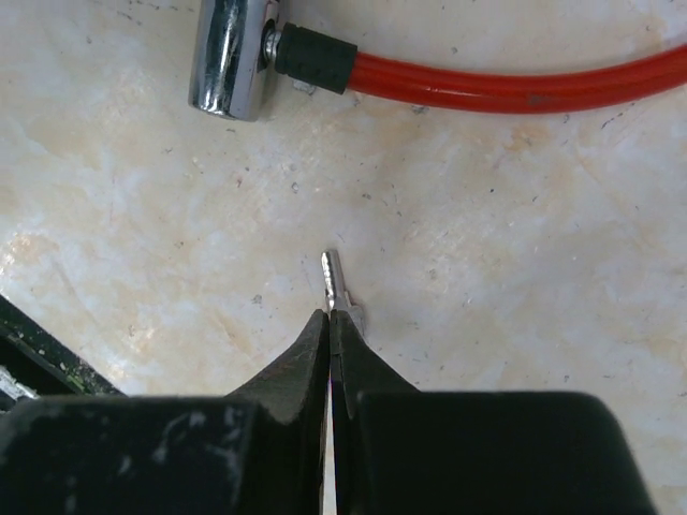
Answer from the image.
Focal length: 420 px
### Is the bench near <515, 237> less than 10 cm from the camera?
Nope

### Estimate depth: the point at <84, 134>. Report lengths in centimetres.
~16.8 cm

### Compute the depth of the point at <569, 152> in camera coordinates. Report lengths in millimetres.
~156 mm

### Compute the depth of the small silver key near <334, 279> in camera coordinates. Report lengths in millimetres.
~177 mm

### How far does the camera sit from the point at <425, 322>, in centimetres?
~18.0 cm

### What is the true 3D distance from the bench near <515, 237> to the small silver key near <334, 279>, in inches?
~3.0 in

